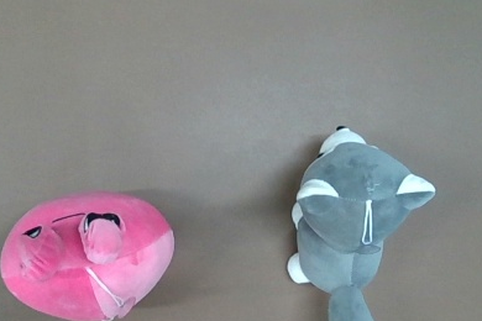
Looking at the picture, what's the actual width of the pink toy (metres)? 0.173 meters
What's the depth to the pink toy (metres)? 0.447 meters
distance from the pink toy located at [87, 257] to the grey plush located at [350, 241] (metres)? 0.265 meters
